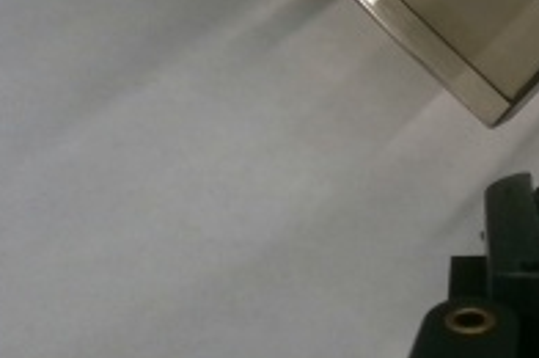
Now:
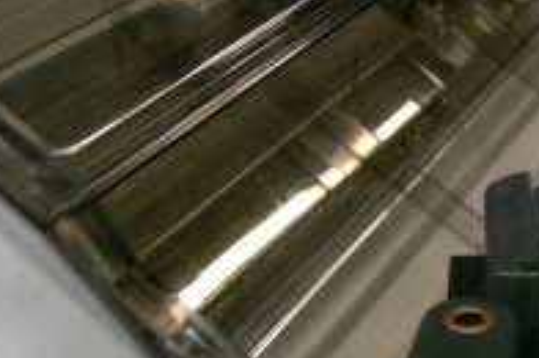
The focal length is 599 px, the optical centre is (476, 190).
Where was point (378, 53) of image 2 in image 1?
out of view
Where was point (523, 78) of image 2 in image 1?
out of view
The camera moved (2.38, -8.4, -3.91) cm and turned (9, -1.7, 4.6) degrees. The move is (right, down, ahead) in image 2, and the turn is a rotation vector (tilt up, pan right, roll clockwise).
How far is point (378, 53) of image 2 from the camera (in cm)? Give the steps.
In image 1: out of view, so can't triangulate
Depth by eye ≈ 17.2 cm
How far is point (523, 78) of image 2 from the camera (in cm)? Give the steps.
In image 1: out of view, so can't triangulate
Depth by eye ≈ 28.3 cm
